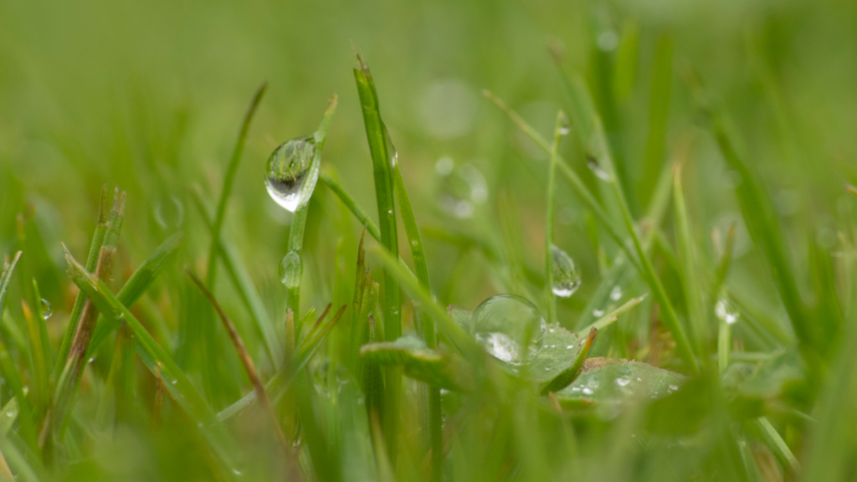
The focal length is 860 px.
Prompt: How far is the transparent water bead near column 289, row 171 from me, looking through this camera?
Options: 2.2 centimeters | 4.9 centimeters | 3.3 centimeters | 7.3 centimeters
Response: 4.9 centimeters

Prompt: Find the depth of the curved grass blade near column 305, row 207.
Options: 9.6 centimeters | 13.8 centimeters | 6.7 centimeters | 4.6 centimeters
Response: 4.6 centimeters

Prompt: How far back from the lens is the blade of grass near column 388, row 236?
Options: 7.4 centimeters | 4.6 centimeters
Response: 4.6 centimeters

